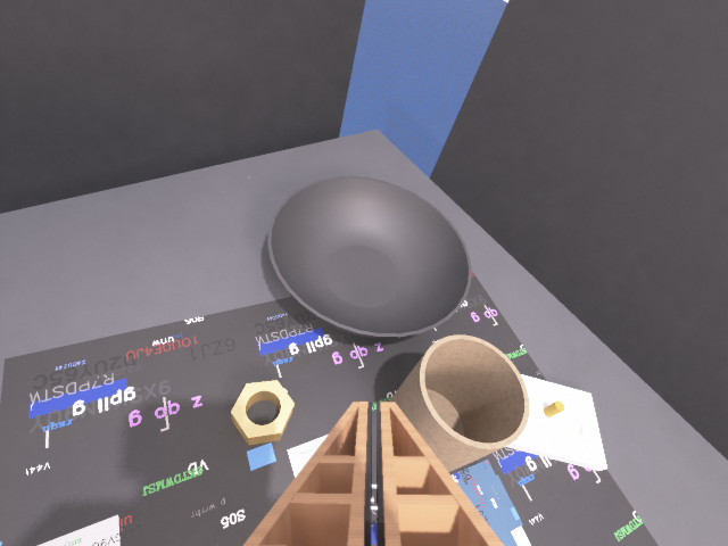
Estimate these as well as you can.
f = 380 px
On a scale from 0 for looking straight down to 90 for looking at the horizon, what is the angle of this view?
40°
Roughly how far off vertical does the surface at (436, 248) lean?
40°
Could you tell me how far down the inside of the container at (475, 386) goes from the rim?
8.8 centimetres
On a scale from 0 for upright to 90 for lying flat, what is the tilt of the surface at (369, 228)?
57°
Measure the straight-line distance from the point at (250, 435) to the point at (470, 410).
16.9 centimetres
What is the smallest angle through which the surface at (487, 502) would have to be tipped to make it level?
0°
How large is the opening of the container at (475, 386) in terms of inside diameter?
6.7 centimetres
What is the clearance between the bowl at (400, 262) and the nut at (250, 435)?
5.5 centimetres
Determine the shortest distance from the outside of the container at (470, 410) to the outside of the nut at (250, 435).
7.3 centimetres
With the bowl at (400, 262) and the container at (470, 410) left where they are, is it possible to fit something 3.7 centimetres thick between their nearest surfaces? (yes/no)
no
